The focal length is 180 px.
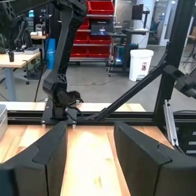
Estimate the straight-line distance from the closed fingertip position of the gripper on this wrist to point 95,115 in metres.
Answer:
0.542

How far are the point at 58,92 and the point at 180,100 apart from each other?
117.83 inches

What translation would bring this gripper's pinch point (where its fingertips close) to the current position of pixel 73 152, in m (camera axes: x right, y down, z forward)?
(-0.069, 0.139, 0.395)

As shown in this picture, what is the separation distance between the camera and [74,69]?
4.253m

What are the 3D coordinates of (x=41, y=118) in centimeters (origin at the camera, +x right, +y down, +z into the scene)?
(-20.8, 7.5, 62.9)

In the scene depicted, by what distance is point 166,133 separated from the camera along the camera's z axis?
633 millimetres

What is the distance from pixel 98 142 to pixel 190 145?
38.0 centimetres

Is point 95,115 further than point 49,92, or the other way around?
point 95,115

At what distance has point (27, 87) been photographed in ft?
9.502

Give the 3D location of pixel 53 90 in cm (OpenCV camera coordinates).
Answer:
(-14.5, -2.4, 56.3)

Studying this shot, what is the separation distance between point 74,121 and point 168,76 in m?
0.351

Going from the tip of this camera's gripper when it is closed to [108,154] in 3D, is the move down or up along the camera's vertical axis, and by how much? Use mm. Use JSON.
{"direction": "down", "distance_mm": 144}

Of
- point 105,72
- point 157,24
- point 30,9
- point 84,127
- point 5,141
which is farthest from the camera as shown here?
point 157,24

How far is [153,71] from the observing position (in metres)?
0.600

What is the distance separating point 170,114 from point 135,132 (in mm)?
573

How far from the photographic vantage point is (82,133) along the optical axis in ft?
1.955

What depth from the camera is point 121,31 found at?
3659 millimetres

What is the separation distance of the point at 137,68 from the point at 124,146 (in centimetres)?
374.9

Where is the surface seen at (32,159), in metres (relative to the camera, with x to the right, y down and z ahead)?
(-0.023, 0.021, 0.058)

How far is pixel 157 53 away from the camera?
14.395ft

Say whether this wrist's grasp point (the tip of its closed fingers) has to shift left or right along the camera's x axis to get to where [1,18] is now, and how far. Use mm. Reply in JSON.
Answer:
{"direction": "left", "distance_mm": 223}

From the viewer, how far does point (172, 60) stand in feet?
1.927

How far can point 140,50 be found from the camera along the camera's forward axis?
372.2 centimetres

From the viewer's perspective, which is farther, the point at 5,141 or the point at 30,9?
the point at 5,141

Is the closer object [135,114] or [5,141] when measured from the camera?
[5,141]

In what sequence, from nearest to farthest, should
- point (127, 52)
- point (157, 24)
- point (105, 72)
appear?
point (127, 52)
point (105, 72)
point (157, 24)

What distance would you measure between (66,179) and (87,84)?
2968 millimetres
